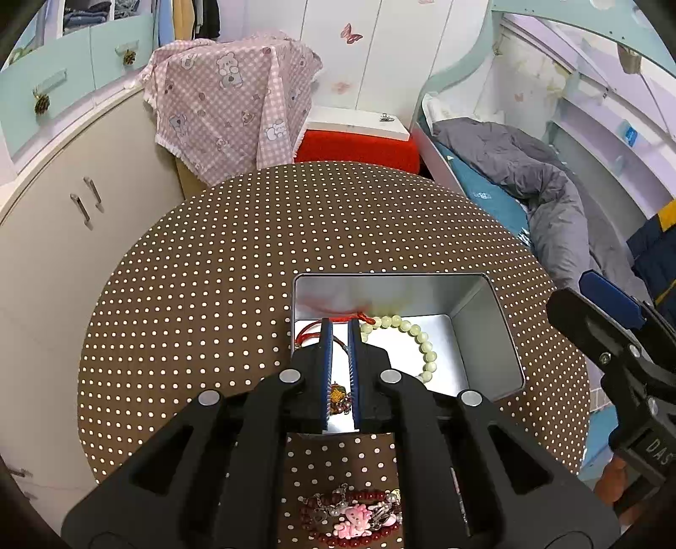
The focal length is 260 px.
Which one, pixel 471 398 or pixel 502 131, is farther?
pixel 502 131

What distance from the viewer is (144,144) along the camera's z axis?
636mm

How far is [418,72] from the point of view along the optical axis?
1196mm

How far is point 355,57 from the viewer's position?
1136 mm

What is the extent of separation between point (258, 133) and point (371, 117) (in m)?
0.815

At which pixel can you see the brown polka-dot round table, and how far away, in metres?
(211, 296), 0.205 metres

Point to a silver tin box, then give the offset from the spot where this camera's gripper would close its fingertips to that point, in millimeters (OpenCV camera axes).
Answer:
(482, 334), offset (109, 20, 42)

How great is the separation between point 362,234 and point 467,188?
0.883 m

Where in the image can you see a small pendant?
(339, 397)

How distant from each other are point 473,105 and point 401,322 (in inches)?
69.15

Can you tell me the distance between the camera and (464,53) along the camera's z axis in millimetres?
1054

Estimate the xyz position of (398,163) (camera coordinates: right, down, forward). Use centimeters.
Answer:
(32.3, -54.4, 134.2)

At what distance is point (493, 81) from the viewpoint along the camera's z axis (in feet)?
3.819

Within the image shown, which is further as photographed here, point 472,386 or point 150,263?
point 150,263

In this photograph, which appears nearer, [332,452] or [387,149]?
[332,452]

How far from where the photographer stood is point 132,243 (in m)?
0.662

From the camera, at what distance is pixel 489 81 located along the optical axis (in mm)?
1174

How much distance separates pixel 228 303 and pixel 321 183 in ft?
0.628

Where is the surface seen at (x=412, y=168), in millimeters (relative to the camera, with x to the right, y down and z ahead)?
(412, -529, 1376)

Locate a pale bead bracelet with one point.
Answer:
[423, 342]

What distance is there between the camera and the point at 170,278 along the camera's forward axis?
0.677ft
